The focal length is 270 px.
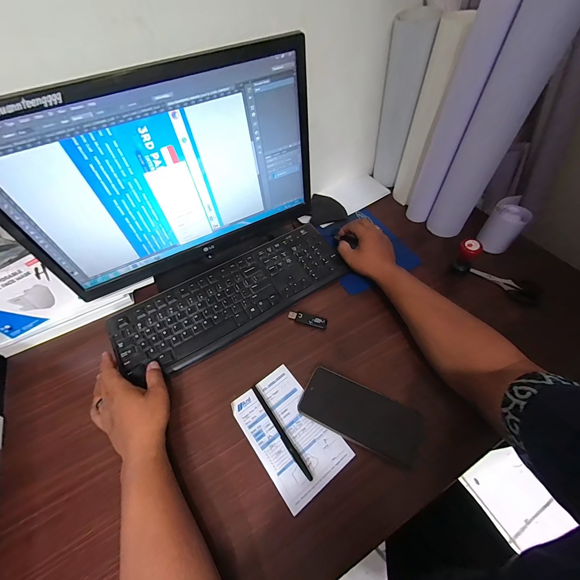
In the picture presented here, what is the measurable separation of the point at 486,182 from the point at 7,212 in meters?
0.728

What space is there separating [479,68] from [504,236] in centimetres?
29.3

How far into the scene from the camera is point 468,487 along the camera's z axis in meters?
0.969

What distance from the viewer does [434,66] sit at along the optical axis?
1.602 ft

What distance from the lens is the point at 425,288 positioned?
1.469ft

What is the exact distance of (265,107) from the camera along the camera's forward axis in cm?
39.7

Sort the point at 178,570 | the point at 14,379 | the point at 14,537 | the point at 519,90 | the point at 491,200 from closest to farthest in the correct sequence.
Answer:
the point at 178,570 < the point at 14,537 < the point at 519,90 < the point at 14,379 < the point at 491,200

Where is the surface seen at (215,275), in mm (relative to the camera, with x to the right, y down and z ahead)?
(-144, -28, 532)

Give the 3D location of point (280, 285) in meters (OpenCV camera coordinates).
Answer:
(-0.017, -0.009, 0.524)

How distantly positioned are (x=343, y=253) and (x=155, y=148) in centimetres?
35.1

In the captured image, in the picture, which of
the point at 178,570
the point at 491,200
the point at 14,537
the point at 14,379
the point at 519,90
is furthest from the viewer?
the point at 491,200

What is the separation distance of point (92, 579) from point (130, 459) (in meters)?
0.161

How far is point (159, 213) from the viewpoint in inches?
16.59

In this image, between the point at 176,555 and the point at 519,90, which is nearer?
the point at 176,555

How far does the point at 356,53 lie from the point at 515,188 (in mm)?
551

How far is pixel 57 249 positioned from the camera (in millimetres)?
385

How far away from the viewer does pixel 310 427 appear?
1.295 feet

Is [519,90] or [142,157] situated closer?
[142,157]

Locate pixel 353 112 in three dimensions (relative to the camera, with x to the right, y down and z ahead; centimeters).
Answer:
(13.8, -38.5, 59.7)

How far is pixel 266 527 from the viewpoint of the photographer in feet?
1.116

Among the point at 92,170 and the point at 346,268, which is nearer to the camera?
the point at 92,170

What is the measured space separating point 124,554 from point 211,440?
0.459ft

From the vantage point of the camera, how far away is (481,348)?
1.230 ft
